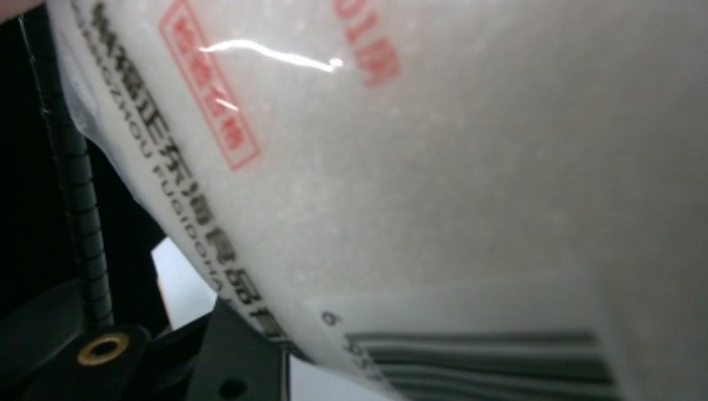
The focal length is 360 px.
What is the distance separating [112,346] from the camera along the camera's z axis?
7.1 cm

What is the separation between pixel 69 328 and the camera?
0.252 meters

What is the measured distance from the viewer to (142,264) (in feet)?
1.326

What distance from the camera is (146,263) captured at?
405 millimetres

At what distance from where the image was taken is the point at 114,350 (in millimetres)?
69
